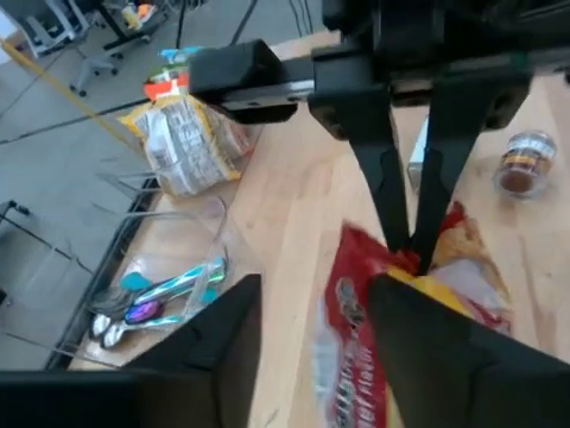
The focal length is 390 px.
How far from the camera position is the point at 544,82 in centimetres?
43.5

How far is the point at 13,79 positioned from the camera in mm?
5081

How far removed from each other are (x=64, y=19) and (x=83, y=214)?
7.225ft

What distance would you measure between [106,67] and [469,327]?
448.6 centimetres

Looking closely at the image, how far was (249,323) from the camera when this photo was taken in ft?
0.274

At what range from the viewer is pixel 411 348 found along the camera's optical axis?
78mm

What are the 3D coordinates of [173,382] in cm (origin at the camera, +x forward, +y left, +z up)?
(4.3, 1.3, -1.9)

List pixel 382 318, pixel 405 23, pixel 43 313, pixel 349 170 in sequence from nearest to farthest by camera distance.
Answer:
1. pixel 382 318
2. pixel 405 23
3. pixel 349 170
4. pixel 43 313

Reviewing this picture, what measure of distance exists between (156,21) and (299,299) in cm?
453.7

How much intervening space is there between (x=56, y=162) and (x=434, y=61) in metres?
3.523

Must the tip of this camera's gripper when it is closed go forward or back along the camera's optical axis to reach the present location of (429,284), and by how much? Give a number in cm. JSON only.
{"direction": "forward", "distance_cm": 2.5}

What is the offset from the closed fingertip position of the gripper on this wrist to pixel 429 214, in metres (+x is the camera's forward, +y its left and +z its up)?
(0.031, -0.045, 0.020)

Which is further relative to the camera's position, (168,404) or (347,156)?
(347,156)

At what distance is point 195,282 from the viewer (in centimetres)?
43.6

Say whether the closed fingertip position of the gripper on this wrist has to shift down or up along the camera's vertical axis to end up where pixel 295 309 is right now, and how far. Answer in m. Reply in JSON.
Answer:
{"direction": "down", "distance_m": 0.075}

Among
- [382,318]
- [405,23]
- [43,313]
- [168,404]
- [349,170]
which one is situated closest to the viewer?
[168,404]

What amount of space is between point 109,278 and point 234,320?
50.9 centimetres

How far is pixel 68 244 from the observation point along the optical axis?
2241mm

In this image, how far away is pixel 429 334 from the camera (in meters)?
0.070

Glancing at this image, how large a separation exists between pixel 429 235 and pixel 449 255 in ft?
0.040

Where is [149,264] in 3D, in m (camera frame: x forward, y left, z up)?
(0.514, 0.184, -0.068)

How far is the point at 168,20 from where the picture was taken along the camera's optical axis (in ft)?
13.800

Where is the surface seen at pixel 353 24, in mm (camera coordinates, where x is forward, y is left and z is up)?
(141, -25, 69)

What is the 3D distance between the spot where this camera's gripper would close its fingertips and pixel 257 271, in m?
0.327

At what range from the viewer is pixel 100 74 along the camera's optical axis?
399.3 cm

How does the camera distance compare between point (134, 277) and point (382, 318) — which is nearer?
point (382, 318)

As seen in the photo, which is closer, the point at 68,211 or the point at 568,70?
the point at 568,70
